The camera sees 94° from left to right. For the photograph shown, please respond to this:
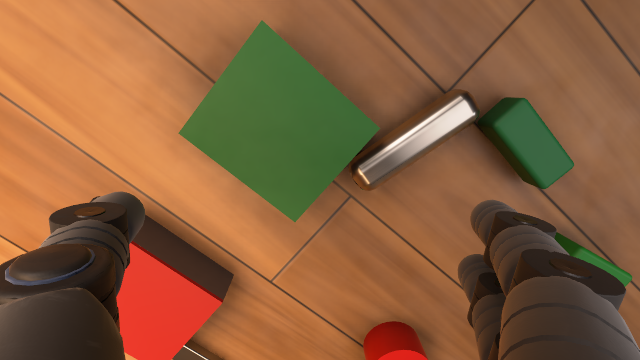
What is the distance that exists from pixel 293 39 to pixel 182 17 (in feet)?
0.261

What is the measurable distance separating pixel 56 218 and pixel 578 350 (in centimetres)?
15.3

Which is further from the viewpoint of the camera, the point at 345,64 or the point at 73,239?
the point at 345,64

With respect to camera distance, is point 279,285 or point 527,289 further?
point 279,285

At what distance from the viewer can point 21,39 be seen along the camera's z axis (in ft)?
0.706

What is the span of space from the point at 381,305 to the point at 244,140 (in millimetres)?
202

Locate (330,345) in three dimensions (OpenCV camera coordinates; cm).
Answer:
(1.0, 16.5, 30.0)

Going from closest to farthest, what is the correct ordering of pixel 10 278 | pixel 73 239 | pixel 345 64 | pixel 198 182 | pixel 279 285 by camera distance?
pixel 10 278 → pixel 73 239 → pixel 345 64 → pixel 198 182 → pixel 279 285

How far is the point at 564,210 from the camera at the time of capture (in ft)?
0.874

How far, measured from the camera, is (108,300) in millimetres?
86

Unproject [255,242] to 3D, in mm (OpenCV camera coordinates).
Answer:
(-57, 55, 266)

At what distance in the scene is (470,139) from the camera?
0.806 ft

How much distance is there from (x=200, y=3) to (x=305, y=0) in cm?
7.4

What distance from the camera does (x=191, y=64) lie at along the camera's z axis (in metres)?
0.223

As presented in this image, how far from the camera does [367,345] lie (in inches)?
11.36

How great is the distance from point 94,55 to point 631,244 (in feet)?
1.574

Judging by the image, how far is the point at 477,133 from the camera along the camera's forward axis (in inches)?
9.63

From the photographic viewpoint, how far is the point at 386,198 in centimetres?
25.8

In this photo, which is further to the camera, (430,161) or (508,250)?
(430,161)

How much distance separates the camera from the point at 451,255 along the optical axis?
276mm

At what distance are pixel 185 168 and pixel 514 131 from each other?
0.253 m

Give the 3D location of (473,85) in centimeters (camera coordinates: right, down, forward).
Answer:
(11.9, -7.3, 23.4)

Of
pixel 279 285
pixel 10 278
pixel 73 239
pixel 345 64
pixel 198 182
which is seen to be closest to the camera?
pixel 10 278
